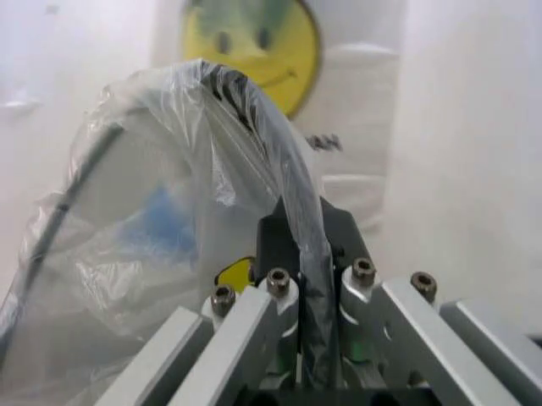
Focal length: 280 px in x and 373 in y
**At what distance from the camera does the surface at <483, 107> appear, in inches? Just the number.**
11.6

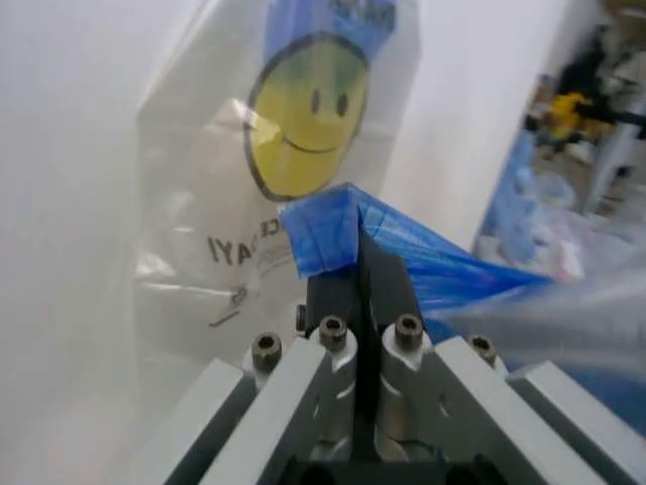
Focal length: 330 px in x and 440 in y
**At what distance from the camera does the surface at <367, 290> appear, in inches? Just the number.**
4.2

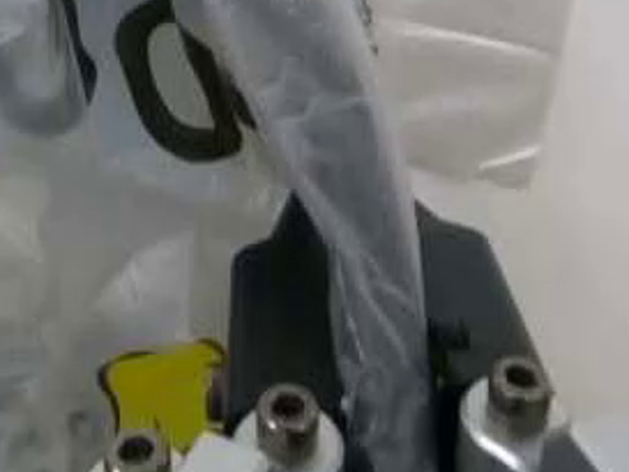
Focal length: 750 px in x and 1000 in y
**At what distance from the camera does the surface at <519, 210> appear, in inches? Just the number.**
17.5

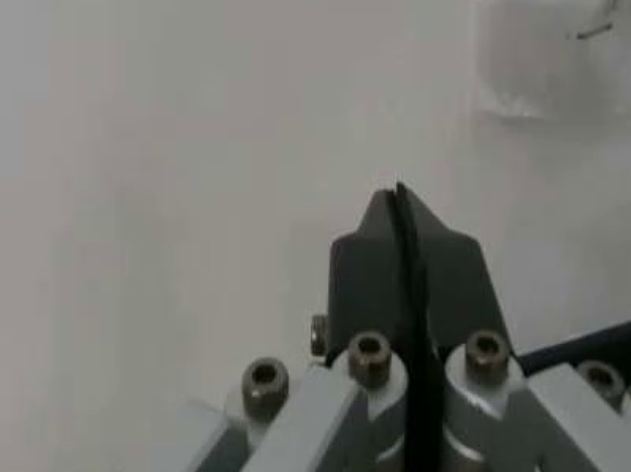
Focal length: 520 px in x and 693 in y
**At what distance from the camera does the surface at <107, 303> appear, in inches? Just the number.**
14.4

